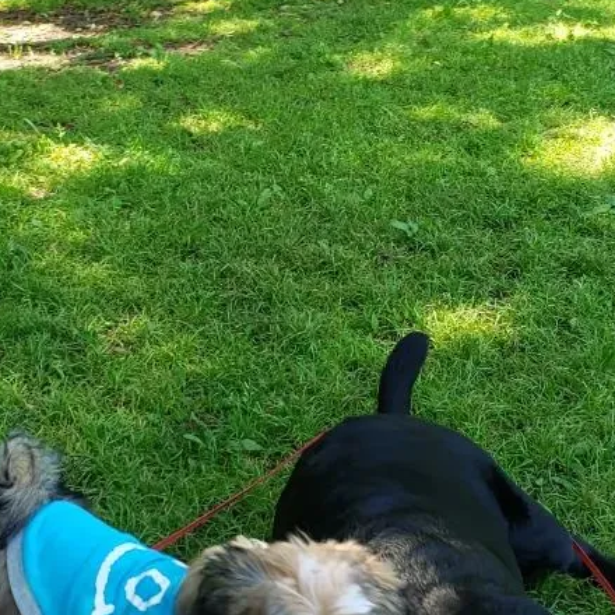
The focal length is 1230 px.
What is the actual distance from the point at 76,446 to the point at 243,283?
117 centimetres

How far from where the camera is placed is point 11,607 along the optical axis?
2.72m

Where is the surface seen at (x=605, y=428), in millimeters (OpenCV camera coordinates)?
(924, 373, 3794)

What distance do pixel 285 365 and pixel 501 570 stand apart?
64.0 inches

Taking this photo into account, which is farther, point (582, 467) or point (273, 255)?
point (273, 255)

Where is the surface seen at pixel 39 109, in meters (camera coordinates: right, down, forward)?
(-1.44, -1.07, 6.70)

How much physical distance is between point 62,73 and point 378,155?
8.06 ft

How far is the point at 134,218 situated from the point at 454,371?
5.82 ft

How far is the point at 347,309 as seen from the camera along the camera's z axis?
4518 mm

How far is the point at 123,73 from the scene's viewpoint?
7.34 metres

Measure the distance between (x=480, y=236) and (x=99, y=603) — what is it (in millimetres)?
2849

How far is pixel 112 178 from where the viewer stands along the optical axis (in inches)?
223

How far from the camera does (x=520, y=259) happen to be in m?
4.85

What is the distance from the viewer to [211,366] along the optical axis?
4.18m

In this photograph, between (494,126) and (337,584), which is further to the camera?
(494,126)

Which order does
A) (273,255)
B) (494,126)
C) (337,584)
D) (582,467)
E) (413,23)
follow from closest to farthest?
(337,584) → (582,467) → (273,255) → (494,126) → (413,23)

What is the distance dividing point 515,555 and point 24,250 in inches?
103

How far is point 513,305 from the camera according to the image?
14.8ft

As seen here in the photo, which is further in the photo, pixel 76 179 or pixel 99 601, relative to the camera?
pixel 76 179

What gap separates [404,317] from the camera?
4.43 metres

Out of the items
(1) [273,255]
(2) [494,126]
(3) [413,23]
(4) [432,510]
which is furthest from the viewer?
(3) [413,23]

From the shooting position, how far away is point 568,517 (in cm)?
346

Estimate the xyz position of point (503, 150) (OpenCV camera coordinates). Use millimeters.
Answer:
(952, -762, 5906)
